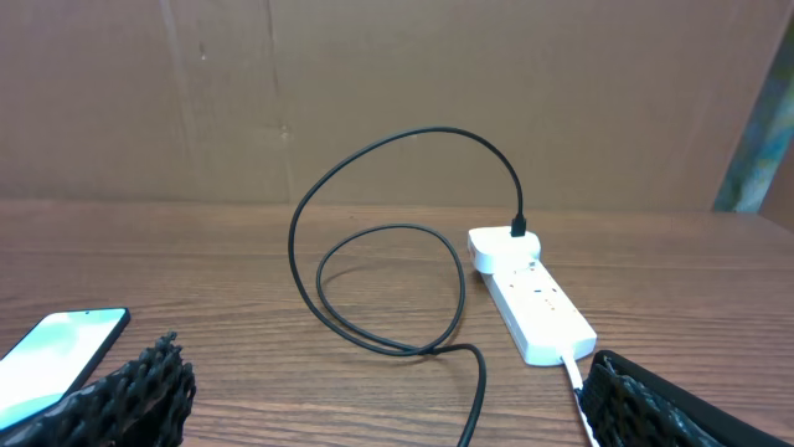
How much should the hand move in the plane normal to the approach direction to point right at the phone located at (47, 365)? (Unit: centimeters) Left: 28.0 cm and down: 16.8 cm.
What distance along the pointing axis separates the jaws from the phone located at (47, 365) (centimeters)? 17.1 cm.
